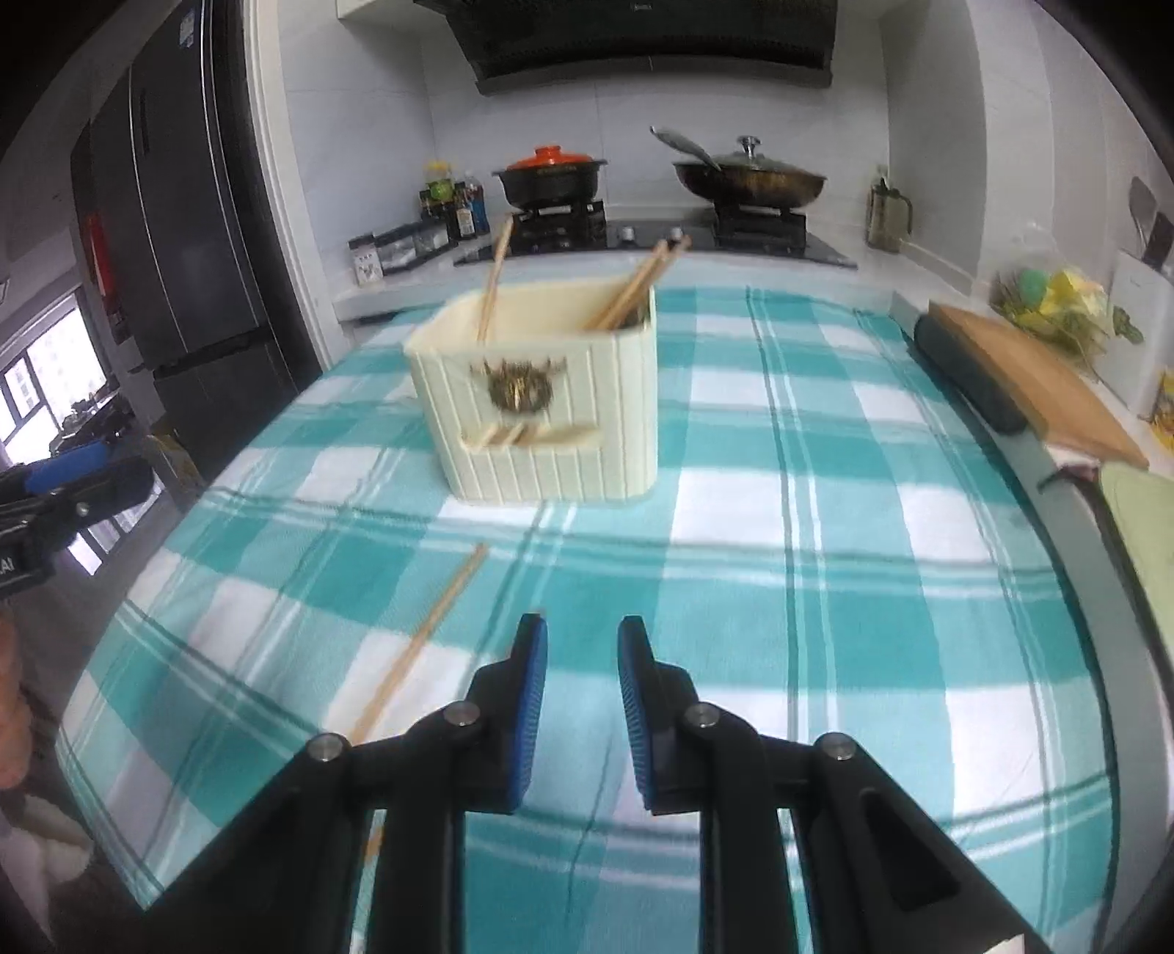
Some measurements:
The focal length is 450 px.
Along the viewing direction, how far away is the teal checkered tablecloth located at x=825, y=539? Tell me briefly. Looks like 263 millimetres.
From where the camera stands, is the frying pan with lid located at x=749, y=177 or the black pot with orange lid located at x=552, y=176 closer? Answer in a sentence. The closer one is the frying pan with lid.
